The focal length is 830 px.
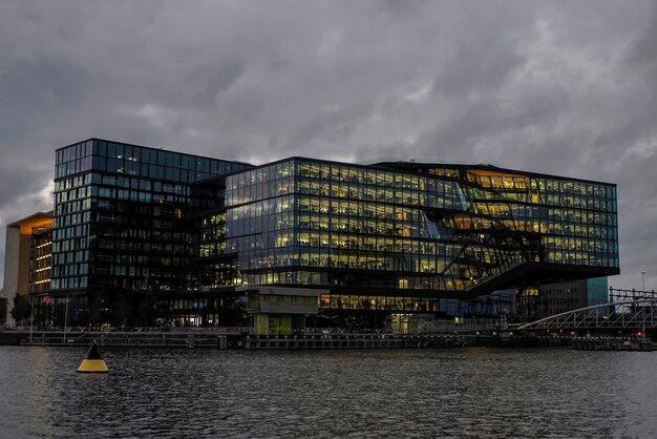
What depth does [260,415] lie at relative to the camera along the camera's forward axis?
39469 millimetres

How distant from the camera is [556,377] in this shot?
67875mm

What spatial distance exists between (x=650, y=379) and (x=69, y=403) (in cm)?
4658

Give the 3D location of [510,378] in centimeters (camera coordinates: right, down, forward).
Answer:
(1430, 1249, 6550)

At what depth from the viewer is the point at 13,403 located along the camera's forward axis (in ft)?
142

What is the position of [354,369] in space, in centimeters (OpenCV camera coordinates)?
(231, 1346, 7506)

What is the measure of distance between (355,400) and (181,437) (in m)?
16.0

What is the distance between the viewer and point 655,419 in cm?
3953

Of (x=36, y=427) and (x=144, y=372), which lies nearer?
(x=36, y=427)

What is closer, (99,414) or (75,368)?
(99,414)

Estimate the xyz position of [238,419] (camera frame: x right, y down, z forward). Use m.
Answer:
(-4.07, 9.06, 37.81)

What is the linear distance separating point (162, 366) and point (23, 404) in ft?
117

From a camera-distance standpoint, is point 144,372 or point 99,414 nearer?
point 99,414

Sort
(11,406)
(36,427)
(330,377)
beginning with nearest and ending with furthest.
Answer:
(36,427)
(11,406)
(330,377)

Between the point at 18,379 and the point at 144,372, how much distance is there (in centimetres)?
1104

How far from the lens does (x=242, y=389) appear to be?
53.3 metres

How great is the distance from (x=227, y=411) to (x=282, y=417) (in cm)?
360

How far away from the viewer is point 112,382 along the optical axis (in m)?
57.0

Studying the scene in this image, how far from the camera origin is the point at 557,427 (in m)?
36.1

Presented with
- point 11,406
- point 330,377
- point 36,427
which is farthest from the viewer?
point 330,377

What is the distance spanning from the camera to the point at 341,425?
1427 inches

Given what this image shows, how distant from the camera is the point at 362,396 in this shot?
48781 mm

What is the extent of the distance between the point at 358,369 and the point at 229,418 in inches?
1487
